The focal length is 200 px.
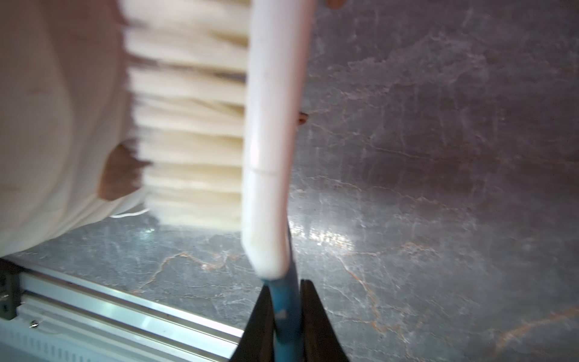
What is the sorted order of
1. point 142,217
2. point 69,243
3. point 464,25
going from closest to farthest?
1. point 464,25
2. point 142,217
3. point 69,243

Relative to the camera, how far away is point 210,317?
0.723 feet

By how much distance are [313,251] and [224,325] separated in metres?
0.128

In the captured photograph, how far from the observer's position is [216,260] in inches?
8.20

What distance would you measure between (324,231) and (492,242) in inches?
5.36

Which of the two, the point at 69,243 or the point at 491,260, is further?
the point at 69,243

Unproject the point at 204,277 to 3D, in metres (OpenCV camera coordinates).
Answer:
(-0.085, 0.097, 0.214)

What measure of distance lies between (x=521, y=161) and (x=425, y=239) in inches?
3.45

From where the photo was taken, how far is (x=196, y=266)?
213 mm

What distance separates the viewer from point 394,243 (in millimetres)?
178

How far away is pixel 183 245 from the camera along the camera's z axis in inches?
8.34

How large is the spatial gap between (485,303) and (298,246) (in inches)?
6.50

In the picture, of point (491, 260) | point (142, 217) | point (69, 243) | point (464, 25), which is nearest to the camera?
point (464, 25)

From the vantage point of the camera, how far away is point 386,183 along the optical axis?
0.172 metres

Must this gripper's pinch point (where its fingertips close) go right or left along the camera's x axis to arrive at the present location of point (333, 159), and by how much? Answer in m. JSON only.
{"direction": "right", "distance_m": 0.040}

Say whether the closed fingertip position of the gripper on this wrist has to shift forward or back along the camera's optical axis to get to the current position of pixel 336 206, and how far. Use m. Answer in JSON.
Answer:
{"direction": "forward", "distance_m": 0.086}

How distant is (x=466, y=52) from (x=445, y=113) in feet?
0.136

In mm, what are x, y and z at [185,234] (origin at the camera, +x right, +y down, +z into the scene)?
(-103, 54, 209)

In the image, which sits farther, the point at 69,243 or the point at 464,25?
the point at 69,243

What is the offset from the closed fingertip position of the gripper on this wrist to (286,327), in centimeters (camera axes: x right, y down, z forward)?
(-0.1, -0.4, -2.8)

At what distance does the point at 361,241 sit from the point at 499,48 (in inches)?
6.63

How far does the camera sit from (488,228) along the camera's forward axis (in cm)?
16.5

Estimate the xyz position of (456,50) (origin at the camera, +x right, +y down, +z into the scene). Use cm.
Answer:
(12.7, -8.8, 15.0)

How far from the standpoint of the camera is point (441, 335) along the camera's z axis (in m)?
0.184

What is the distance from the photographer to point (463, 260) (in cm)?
17.1

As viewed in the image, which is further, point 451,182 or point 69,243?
point 69,243

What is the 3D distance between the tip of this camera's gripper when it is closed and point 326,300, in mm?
123
